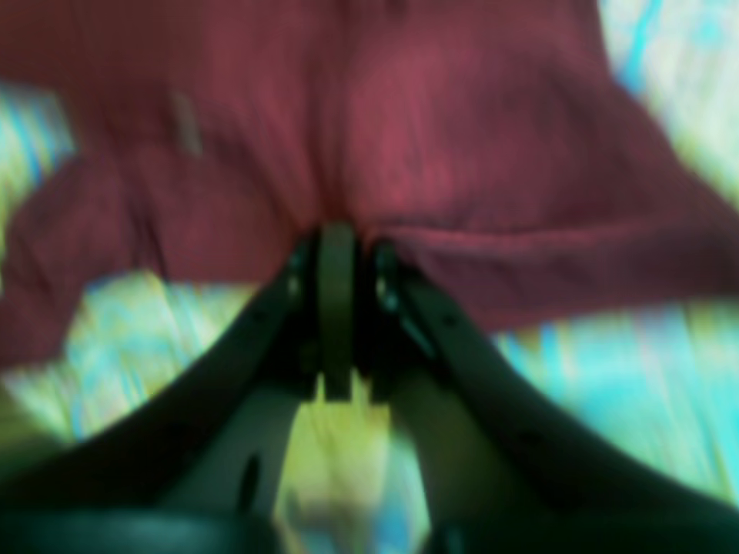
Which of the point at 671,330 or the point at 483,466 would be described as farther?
the point at 671,330

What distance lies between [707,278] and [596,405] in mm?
54

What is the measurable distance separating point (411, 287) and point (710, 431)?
12.3 cm

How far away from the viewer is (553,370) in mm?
151

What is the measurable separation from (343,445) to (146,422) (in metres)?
0.130

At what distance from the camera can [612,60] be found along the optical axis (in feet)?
0.468

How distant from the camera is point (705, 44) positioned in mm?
146

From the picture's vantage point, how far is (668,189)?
0.138 metres

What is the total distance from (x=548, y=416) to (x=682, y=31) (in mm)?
158

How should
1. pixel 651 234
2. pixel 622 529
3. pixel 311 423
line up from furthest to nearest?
pixel 311 423 → pixel 651 234 → pixel 622 529

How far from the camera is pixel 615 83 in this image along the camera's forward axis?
0.141 m

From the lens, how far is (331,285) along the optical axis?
0.315ft

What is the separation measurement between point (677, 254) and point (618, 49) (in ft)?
0.233

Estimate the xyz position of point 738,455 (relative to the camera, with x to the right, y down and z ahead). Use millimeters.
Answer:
(118, 57, 138)

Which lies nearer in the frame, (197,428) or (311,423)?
(197,428)

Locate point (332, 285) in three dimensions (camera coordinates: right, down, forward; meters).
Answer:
(-0.009, 0.002, 0.096)

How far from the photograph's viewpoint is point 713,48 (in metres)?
0.146

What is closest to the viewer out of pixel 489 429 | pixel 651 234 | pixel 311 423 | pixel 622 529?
pixel 622 529

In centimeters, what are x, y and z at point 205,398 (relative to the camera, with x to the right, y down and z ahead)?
(-2.4, 1.8, 6.1)

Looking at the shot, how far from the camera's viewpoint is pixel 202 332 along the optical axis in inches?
7.37

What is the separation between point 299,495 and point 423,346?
134mm

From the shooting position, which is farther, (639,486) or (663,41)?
(663,41)

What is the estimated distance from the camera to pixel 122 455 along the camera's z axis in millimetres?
49
